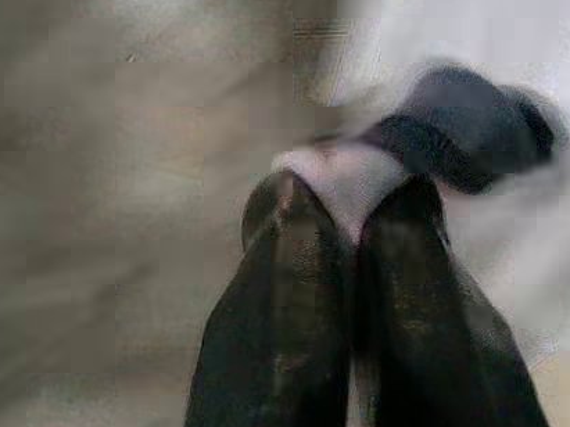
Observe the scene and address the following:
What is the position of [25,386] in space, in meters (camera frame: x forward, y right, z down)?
(0.844, -0.377, 0.250)

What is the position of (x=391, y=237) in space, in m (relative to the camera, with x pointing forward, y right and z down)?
(0.072, 0.014, 0.003)

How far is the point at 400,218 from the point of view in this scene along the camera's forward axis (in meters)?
0.07

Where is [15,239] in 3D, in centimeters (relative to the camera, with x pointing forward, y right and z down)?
(96.8, -45.6, 4.3)

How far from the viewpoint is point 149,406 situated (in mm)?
835

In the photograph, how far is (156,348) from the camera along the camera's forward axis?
0.87 m

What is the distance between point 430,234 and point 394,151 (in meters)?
0.02

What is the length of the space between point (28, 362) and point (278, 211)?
89.5cm

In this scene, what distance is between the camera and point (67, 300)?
2.964ft

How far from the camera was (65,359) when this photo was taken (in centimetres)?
86.0

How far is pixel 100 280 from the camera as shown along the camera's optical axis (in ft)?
3.03

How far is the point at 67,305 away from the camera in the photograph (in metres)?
0.90

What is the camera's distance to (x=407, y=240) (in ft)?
0.23

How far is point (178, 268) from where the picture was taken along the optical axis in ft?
3.09
